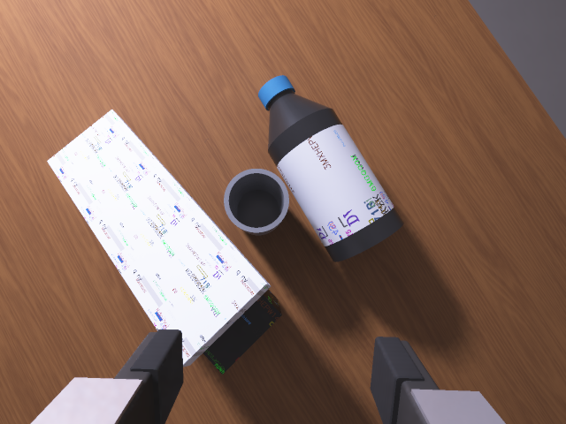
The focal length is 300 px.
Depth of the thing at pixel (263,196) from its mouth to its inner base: 6.0 centimetres
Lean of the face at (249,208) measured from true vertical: 90 deg
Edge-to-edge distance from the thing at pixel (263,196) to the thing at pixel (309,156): 0.7 centimetres
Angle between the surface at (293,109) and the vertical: 56 deg
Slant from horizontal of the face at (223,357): 0 deg
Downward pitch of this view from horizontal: 82 deg
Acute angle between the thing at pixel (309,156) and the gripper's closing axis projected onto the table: 57 deg
